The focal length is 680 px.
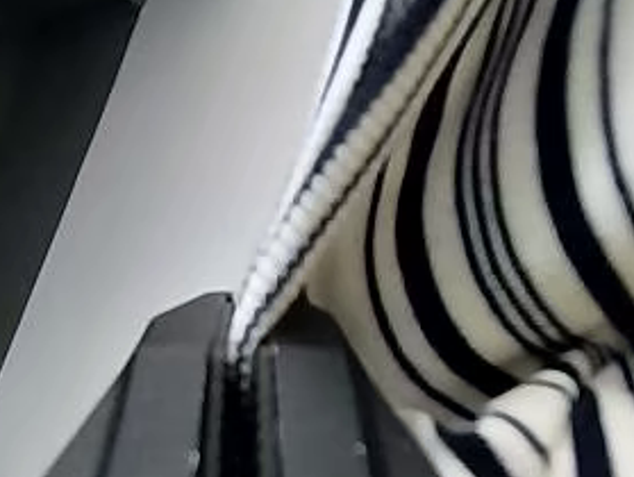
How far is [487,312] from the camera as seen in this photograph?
10.5 cm

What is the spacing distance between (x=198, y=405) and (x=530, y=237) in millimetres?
55

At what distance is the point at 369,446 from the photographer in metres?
0.07

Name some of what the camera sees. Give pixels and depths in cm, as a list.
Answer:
- T-shirt [630, 164]: 9.4 cm

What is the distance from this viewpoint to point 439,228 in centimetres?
10.5

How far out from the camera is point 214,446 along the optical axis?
66 mm

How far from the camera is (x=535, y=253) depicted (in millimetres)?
100

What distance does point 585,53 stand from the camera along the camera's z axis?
3.82 inches

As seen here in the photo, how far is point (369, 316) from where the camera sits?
108mm

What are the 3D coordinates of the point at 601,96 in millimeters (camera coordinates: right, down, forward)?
(37, -19, 96)

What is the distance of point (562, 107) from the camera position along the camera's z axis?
0.322 ft

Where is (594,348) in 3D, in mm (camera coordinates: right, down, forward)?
(38, 15, 102)
